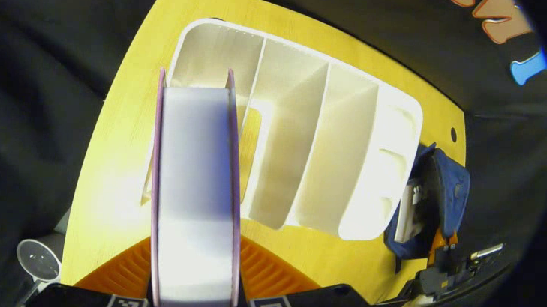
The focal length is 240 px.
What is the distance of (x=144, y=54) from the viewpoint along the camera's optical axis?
345 mm

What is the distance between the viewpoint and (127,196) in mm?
321

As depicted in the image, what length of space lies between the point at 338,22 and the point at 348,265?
621 mm

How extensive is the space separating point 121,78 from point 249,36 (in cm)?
26.2

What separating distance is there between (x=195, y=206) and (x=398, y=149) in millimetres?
309

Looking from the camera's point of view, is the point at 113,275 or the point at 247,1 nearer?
the point at 113,275

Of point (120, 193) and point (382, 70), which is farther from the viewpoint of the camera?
point (382, 70)

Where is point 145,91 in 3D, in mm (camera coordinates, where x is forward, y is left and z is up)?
(343, 207, 118)

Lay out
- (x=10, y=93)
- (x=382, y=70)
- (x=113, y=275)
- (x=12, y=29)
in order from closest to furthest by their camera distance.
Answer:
(x=113, y=275) → (x=12, y=29) → (x=10, y=93) → (x=382, y=70)

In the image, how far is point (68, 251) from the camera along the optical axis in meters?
0.268

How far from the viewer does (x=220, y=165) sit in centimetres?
11.3

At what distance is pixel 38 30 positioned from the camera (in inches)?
8.93

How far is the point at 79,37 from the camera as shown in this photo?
0.327 meters

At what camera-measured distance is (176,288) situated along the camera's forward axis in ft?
0.286

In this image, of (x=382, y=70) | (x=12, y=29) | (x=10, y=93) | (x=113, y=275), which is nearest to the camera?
(x=113, y=275)

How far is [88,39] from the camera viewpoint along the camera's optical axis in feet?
1.151

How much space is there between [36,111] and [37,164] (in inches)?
7.46

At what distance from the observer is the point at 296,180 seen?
0.932ft

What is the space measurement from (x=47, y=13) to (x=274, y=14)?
0.467 metres

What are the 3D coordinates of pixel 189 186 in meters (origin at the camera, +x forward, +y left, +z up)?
(0.105, 0.038, -0.018)

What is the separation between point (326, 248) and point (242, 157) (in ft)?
0.923

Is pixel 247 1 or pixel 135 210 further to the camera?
pixel 247 1

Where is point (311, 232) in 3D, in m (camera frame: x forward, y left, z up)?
(0.448, -0.082, -0.173)
